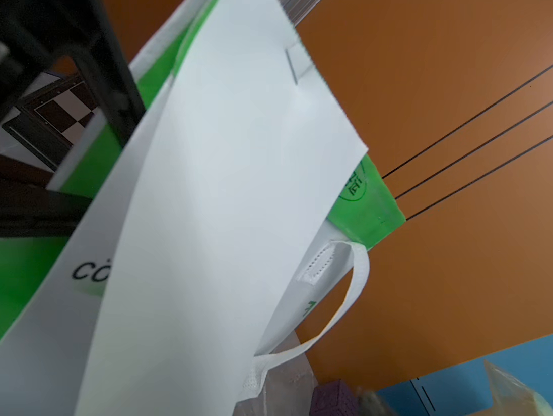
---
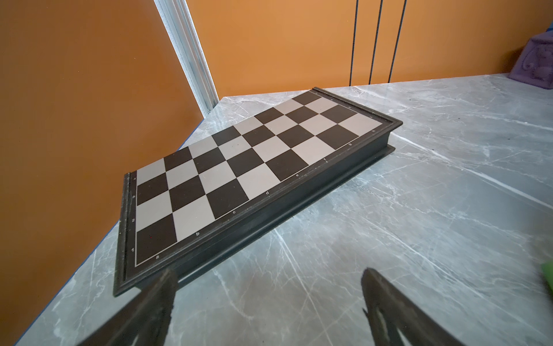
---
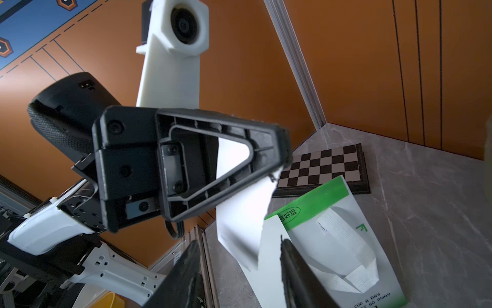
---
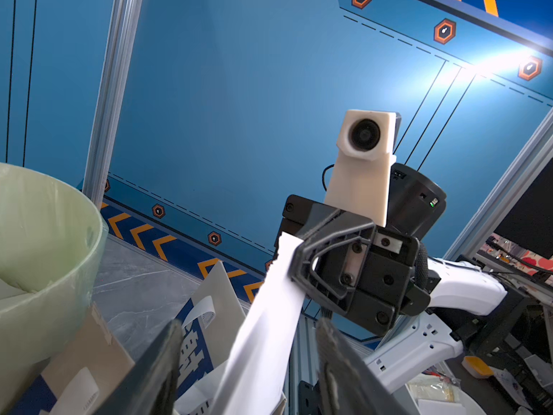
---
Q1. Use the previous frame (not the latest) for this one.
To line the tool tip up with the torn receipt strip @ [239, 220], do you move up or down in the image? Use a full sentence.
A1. For the fingers to point right at the torn receipt strip @ [239, 220], the wrist-cam view says move up.

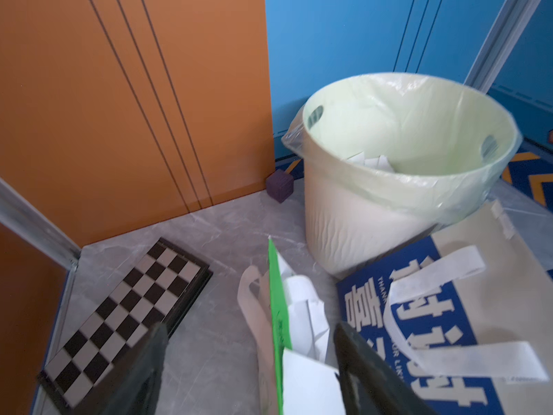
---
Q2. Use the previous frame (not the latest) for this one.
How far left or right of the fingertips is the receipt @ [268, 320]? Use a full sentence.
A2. Compared with the fingertips, the receipt @ [268, 320] sits off to the side by 0.8 cm right.

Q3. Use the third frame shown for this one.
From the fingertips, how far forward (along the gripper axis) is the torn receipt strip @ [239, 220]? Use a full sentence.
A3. Moving straight along its axis, the tool tip reaches the level of the torn receipt strip @ [239, 220] after 0.7 cm.

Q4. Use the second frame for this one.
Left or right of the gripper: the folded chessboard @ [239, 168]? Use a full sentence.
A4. The folded chessboard @ [239, 168] is positioned to the gripper's left.

